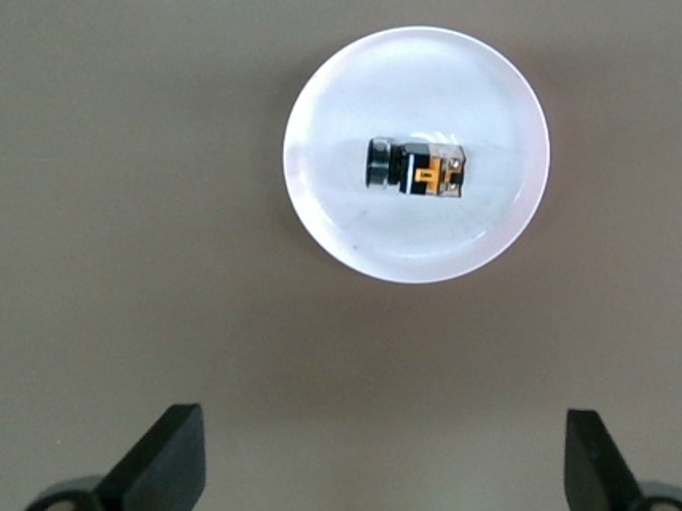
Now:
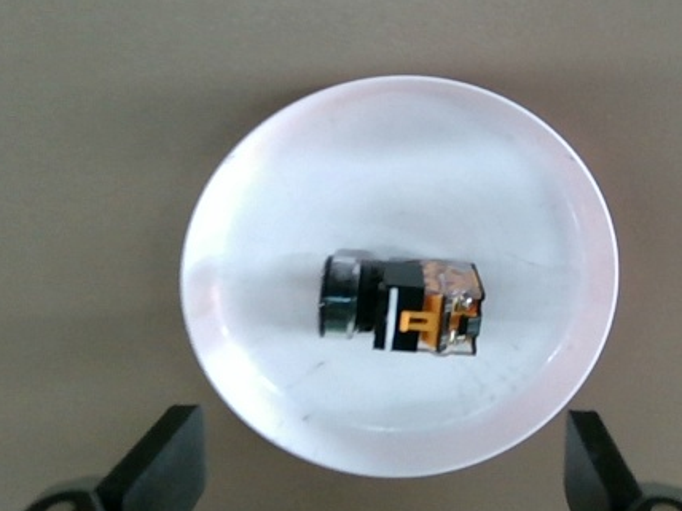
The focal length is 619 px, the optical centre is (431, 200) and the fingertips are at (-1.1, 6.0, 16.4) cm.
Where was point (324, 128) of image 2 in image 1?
[367, 60]
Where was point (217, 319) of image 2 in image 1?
[302, 181]
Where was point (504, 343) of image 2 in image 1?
[480, 199]
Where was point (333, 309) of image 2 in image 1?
[375, 171]
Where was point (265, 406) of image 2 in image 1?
[332, 238]
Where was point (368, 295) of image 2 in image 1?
[396, 160]
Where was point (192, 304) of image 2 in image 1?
[287, 169]
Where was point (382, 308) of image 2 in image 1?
[404, 167]
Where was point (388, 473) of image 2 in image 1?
[410, 280]
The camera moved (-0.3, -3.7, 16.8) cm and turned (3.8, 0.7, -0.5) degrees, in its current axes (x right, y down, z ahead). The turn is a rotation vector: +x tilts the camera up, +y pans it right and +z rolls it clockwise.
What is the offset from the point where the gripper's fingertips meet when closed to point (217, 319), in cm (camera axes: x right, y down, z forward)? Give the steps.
Match in image 1: (302, 181)
Lens distortion: small
Without the rotation = (302, 181) rotated by (-3.8, -0.7, 0.5) degrees = (294, 221)
Shift in y = 221 - 319 = -98 px
Pixels from centre = 221 - 200 = 21 px
Depth = (focal length · move down - pixels from centre · move ahead) / shift = (619 · (-3.7) - 21 · 16.8) / (-98) = (-2290.3 - 352.8) / (-98) = -2643.1 / (-98) = 27.0 cm
Right of the camera = (x - centre x) · depth / focal length = (217 - 431) · 27.0 / 619 = -9.3 cm
Down from the camera = (y - centre y) · depth / focal length = (319 - 200) · 27.0 / 619 = 5.2 cm
Offset = (right, down, depth) - fingertips = (-9.3, 5.2, 27.0) - (-1.1, 6.0, 16.4) = (-8.2, -0.8, 10.6) cm
Would closing now pinch that exact spot? no
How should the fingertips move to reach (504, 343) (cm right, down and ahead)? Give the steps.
Match in image 1: (480, 199)
Lens distortion: small
Without the rotation = (480, 199) rotated by (-3.8, -0.7, 0.5) degrees = (472, 240)
Shift in y = 240 - 343 = -103 px
Pixels from centre = 240 - 200 = 40 px
Depth = (focal length · move down - pixels from centre · move ahead) / shift = (619 · (-3.7) - 40 · 16.8) / (-103) = (-2290.3 - 672) / (-103) = -2962.3 / (-103) = 28.8 cm
Right of the camera = (x - centre x) · depth / focal length = (504 - 431) · 28.8 / 619 = 3.4 cm
Down from the camera = (y - centre y) · depth / focal length = (343 - 200) · 28.8 / 619 = 6.7 cm
Offset = (right, down, depth) - fingertips = (3.4, 6.7, 28.8) - (-1.1, 6.0, 16.4) = (4.5, 0.7, 12.4) cm
Would closing now pinch that exact spot? no
